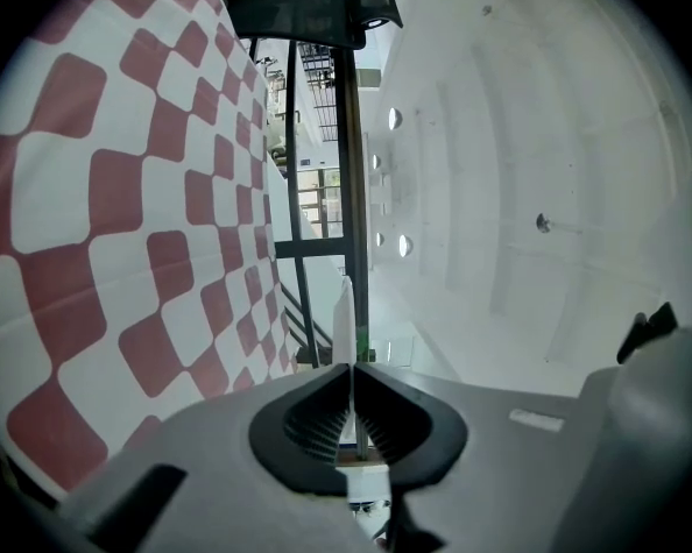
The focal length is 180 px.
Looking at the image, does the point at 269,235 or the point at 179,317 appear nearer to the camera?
the point at 179,317

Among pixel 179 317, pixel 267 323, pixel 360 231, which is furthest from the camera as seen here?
pixel 360 231

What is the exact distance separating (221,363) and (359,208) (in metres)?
0.577

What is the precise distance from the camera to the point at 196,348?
206 millimetres

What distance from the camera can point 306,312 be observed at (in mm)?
715

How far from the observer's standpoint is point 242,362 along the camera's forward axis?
1.048 feet

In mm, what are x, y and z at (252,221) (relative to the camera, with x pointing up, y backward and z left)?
(139, -402, 235)

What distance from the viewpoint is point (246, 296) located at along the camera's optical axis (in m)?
0.369

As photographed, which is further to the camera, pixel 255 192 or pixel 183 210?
pixel 255 192

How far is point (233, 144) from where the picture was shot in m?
0.296

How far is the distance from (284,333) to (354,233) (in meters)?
0.428

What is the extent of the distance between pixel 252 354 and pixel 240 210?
335 mm

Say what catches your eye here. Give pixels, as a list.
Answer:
- plate (344, 318)

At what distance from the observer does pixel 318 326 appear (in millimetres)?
2533

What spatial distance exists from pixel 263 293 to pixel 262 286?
2.0cm

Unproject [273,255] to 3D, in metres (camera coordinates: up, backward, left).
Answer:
(0.067, -0.527, 0.228)

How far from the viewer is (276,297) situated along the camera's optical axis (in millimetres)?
540

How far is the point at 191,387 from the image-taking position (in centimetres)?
17.8
